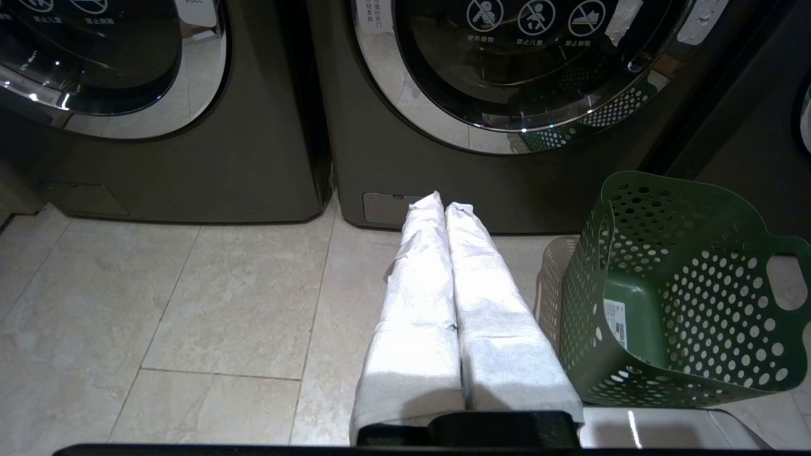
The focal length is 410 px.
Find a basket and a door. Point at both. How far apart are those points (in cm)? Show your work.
Basket: pixel (684, 291), depth: about 85.5 cm
Door: pixel (526, 63), depth: about 67.8 cm
Offset across the image: about 56.1 cm
Depth offset = 85.5 - 67.8 = 17.7 cm
Total distance = sqrt(offset across the image^2 + depth offset^2) = sqrt(56.1^2 + 17.7^2) = 58.8 cm
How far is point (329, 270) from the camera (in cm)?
101.5
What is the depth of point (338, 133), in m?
0.827
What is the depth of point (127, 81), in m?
0.735
